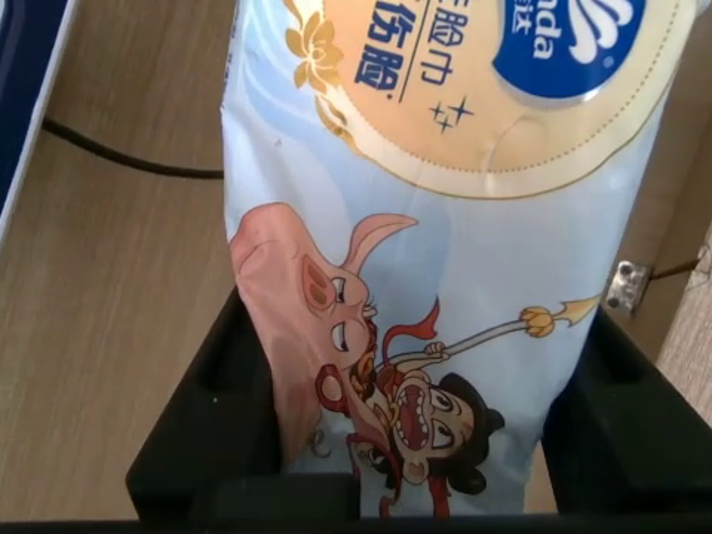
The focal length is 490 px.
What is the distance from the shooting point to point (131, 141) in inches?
9.00

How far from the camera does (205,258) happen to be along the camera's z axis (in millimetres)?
303

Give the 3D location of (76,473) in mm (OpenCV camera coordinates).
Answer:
(-160, 119, 277)

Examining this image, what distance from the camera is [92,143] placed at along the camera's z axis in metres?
0.21

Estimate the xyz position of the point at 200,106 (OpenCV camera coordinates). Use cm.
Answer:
(-8.2, -8.6, 25.5)

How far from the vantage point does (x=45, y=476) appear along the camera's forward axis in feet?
0.85

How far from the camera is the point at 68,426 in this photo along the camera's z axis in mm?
260

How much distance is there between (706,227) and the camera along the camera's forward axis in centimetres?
16.2

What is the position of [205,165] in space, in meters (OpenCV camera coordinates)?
(-0.085, -0.058, 0.273)

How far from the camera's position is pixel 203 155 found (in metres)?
0.27

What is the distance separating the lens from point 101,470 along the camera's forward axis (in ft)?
0.96

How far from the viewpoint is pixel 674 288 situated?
0.551 feet
